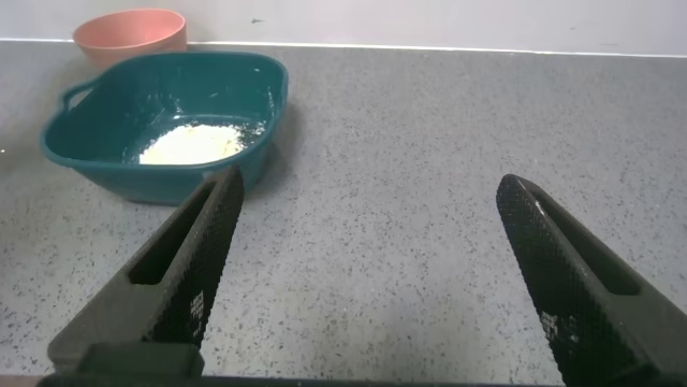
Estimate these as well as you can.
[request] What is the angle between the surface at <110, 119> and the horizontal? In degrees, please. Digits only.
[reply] 78
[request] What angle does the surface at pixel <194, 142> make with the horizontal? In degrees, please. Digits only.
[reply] 4
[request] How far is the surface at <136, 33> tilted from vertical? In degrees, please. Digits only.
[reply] 33
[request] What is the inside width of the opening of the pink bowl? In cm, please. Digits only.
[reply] 13.5
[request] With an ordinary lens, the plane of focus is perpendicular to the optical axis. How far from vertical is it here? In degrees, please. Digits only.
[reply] 46
